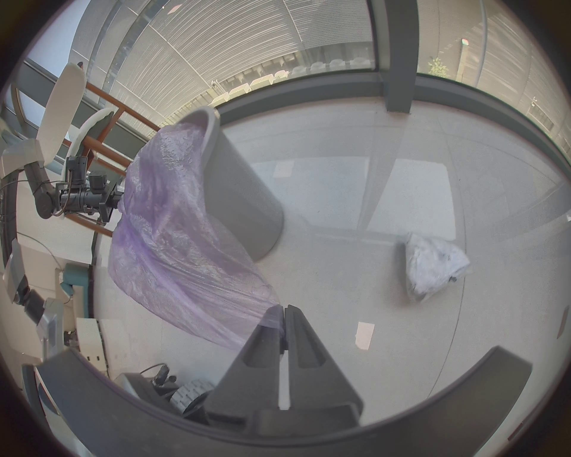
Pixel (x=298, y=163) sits 15 in from the camera.
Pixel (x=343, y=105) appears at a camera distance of 15 in.
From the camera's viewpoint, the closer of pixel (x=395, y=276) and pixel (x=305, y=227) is pixel (x=395, y=276).
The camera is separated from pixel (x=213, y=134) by 5 in.
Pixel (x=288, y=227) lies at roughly 13 in from the camera.
